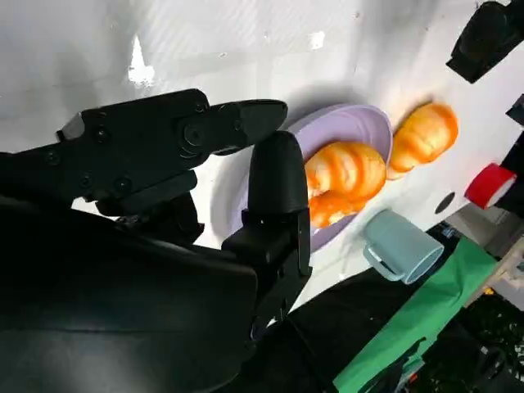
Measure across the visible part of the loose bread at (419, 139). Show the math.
Real size ≈ 5.9 cm
Edge pixels: (403, 119), (435, 159)
Apparent size = √((435 - 403)² + (159 - 119)²) = 51 px
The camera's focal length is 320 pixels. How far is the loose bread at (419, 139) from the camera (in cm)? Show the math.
Distance from the camera = focal length · real size / apparent size = 320 · 5.9 / 51 = 37.0 cm
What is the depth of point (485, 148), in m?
0.590
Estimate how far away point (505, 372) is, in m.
1.841
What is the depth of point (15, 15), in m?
0.137
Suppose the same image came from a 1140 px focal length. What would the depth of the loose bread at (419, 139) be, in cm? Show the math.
Distance from the camera = focal length · real size / apparent size = 1140 · 5.9 / 51 = 131.9 cm
